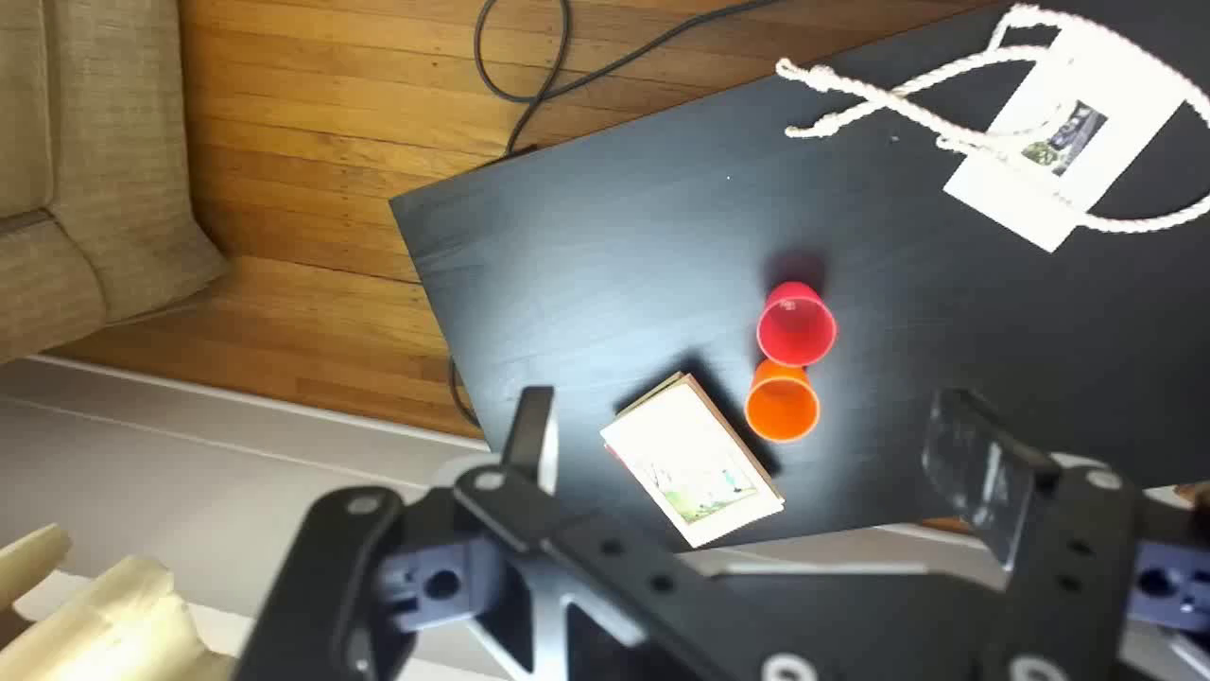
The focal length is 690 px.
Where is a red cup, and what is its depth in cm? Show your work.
Position in the image: (796, 325)
Endpoints: (762, 311), (834, 341)
Apparent span = √((834 − 762)² + (341 − 311)²) = 78 px
Real span ≈ 8.5 cm
Depth = focal length × real span ÷ apparent span = 690 × 8.5 ÷ 78 = 75.2 cm
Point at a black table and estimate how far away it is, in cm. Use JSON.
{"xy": [567, 284], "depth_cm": 81.7}
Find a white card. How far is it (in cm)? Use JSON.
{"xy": [1131, 129], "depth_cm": 63.9}
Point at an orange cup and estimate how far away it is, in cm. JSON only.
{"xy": [783, 407], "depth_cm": 76.9}
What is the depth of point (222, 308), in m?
1.57
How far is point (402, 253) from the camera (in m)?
1.44
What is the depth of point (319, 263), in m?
1.48
